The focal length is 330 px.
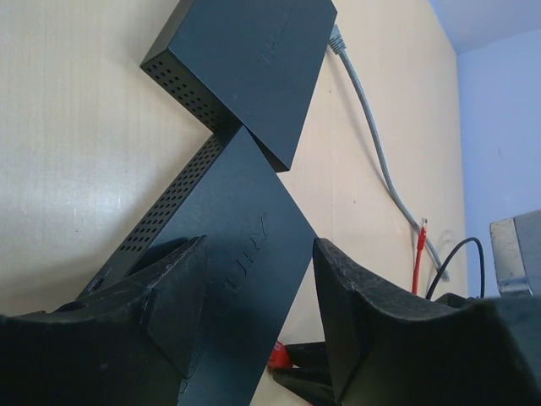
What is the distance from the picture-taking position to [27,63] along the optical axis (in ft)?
0.408

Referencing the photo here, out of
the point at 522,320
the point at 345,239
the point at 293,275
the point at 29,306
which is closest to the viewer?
the point at 522,320

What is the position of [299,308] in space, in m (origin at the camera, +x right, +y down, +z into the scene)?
(0.020, 0.075, 0.247)

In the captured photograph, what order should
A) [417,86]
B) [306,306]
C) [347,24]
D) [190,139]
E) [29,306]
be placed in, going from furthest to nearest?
[417,86]
[347,24]
[306,306]
[190,139]
[29,306]

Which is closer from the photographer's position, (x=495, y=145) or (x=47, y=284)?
(x=47, y=284)

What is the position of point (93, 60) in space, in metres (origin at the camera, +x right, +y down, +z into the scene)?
(-0.078, -0.064, 0.143)

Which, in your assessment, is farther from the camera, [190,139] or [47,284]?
[190,139]

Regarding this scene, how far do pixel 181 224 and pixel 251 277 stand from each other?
0.052 metres

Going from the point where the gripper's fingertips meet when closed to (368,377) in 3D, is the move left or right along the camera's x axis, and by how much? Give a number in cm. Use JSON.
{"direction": "right", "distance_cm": 2.7}

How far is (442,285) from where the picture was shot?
554 mm

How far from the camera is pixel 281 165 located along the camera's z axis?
0.204 meters

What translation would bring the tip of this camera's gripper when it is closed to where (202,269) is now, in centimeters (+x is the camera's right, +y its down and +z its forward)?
(-2.5, 1.0, -0.6)

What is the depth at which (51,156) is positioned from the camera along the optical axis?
0.422ft

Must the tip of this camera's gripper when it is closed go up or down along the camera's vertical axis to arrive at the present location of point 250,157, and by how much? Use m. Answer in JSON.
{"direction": "up", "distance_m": 0.043}

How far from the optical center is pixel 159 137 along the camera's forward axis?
6.52 inches

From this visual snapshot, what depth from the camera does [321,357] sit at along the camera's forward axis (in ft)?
0.663

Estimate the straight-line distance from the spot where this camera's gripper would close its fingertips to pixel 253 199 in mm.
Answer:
38

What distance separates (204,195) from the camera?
155mm

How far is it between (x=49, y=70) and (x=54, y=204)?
5.3 cm

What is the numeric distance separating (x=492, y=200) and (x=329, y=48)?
2.038ft

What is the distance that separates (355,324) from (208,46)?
0.472 ft

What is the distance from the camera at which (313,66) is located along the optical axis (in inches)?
9.16

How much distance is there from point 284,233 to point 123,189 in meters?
0.093

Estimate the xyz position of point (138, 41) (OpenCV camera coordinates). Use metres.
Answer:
(-0.065, -0.080, 0.159)

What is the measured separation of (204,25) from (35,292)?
137mm

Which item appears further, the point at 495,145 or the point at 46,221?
the point at 495,145

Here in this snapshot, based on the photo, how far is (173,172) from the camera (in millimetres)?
171
